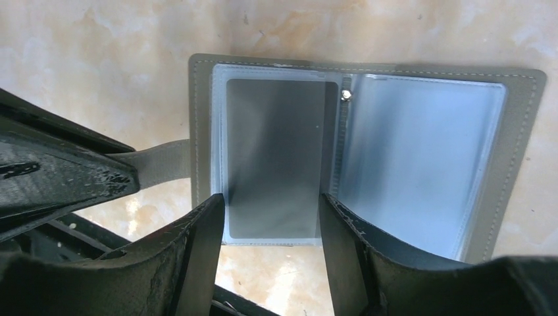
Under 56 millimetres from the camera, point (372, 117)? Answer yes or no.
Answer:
no
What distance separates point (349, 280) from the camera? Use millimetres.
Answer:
Estimated at 89 millimetres.
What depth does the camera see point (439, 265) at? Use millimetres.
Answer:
Somewhere near 61 millimetres.
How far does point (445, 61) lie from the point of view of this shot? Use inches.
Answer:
Point (445, 61) sits about 5.1 inches away.
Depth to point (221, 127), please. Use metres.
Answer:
Point (221, 127) sits about 0.140 metres away.
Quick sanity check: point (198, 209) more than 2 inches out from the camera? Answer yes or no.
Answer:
yes
